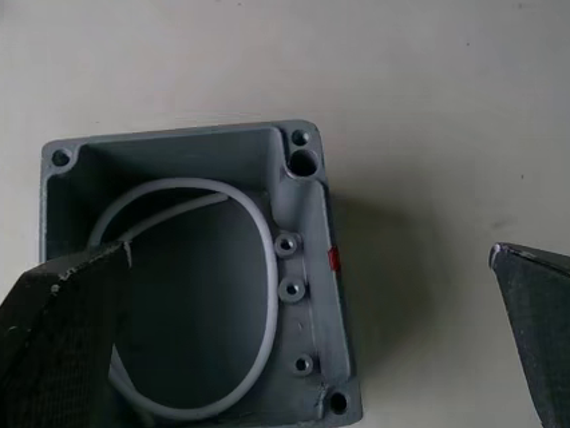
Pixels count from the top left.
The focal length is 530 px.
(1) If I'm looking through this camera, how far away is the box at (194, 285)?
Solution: about 16.5 cm
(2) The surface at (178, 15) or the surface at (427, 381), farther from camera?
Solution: the surface at (178, 15)
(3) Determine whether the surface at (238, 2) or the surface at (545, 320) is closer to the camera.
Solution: the surface at (545, 320)
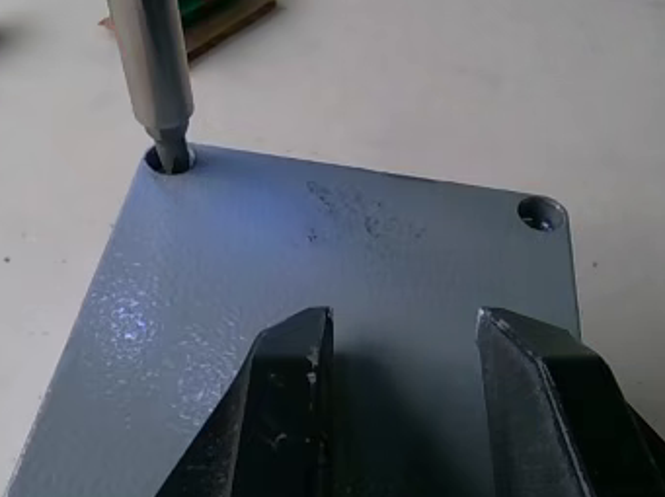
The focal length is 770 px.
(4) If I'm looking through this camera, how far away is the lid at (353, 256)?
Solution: about 11.5 cm
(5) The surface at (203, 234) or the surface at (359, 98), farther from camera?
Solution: the surface at (359, 98)
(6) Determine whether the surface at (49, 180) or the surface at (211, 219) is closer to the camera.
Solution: the surface at (211, 219)
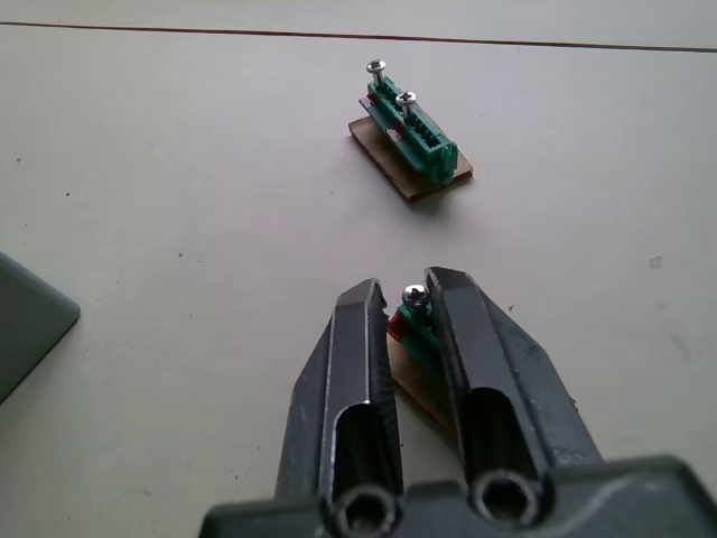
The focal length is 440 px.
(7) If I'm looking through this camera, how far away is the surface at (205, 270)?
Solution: about 13.0 cm
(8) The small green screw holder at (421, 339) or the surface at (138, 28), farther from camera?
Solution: the surface at (138, 28)
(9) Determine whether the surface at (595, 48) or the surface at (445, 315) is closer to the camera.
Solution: the surface at (445, 315)
